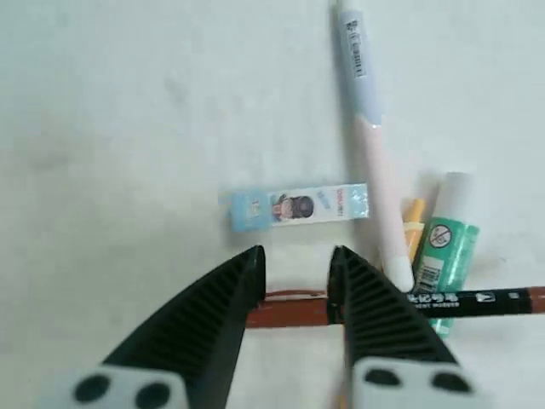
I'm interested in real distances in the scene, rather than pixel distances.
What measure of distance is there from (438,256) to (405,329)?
0.275 feet

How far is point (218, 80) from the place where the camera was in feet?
0.624

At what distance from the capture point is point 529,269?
0.183 metres

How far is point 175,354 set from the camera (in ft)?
0.275

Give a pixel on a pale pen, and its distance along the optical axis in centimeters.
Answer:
(368,128), 17.8 centimeters

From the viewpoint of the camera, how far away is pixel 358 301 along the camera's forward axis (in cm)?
10.6

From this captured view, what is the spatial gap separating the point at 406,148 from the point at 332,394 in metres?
0.122

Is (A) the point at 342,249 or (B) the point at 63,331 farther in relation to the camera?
(B) the point at 63,331

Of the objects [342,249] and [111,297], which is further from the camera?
[111,297]

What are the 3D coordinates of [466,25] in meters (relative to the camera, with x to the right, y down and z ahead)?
(0.091, -0.090, 0.192)

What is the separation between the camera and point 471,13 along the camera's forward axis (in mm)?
192

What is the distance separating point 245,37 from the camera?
7.55 inches

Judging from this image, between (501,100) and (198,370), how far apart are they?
0.185 m

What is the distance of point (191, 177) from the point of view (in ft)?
0.614

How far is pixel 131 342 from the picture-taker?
0.084m

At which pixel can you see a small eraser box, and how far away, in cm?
[298, 207], 17.4 cm

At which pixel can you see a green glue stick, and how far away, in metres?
(447,243), 0.168 metres

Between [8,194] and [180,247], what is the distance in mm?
86

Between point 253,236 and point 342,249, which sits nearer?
point 342,249

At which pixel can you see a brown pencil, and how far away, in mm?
(294, 309), 154 mm

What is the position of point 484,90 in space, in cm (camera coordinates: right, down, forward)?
(9.8, -5.6, 18.8)
